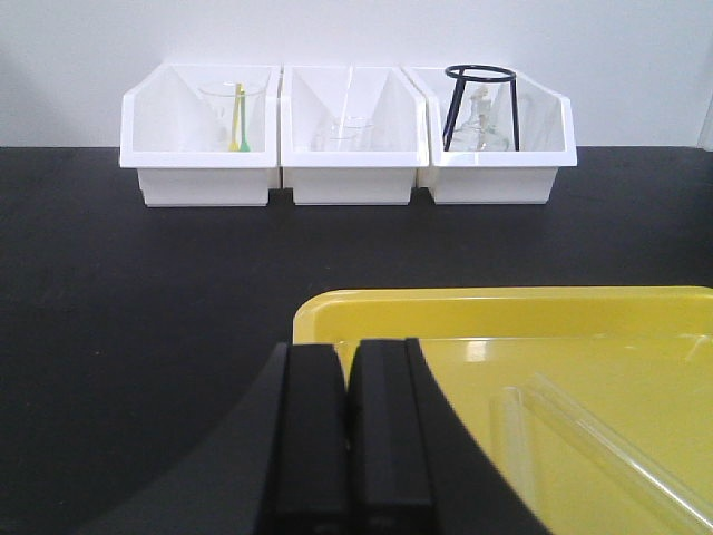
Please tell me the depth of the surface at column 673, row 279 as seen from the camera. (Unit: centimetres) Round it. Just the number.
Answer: 49
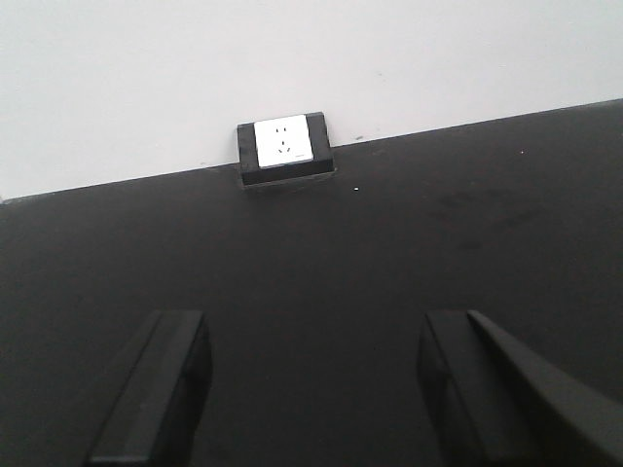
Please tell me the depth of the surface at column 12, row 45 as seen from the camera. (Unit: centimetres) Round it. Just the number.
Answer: 69
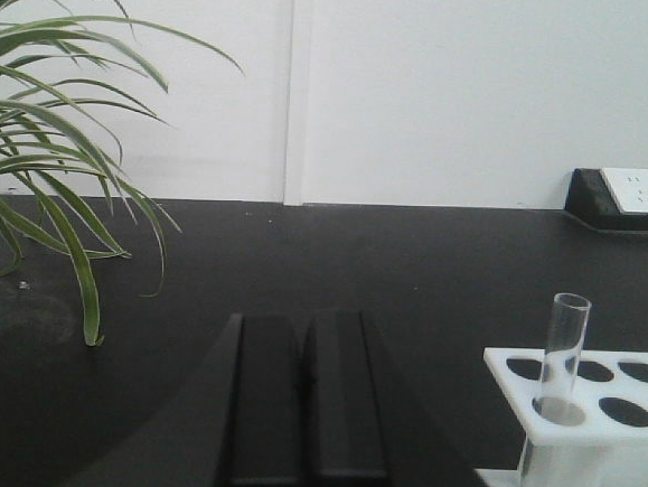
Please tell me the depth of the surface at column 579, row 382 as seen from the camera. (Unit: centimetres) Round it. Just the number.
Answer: 29
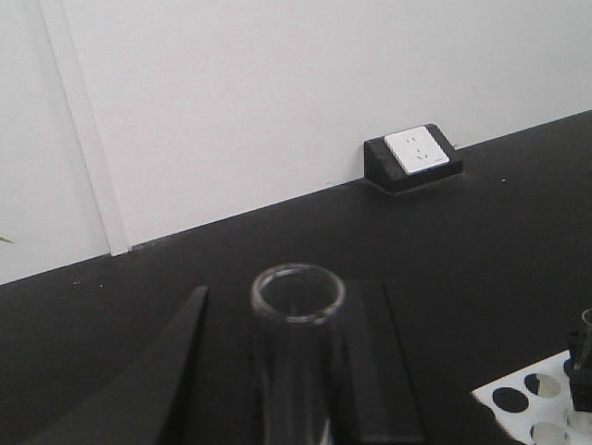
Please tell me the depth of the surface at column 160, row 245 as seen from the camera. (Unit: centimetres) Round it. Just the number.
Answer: 80
